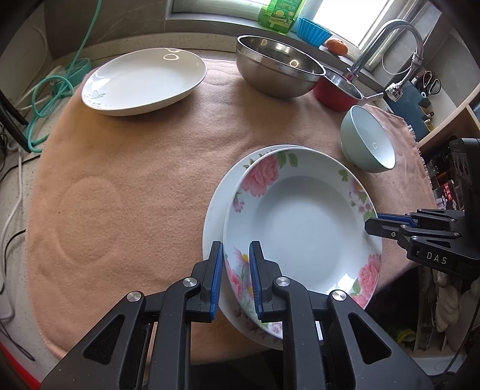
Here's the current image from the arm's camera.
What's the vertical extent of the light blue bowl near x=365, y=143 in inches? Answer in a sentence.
It's 2.2 inches tall.
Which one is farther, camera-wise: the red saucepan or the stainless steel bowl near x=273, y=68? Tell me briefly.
The red saucepan.
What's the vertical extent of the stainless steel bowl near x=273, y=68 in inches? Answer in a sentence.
Its top is 2.9 inches up.
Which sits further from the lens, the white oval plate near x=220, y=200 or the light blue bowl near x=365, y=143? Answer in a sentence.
The light blue bowl is more distant.
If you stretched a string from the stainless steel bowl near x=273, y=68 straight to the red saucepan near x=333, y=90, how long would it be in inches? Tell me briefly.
~5.4 inches
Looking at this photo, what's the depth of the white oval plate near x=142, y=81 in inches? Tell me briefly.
About 8.2 inches from the camera.
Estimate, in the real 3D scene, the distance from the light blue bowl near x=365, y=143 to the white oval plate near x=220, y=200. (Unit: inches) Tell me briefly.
Straight line: 7.7 inches.
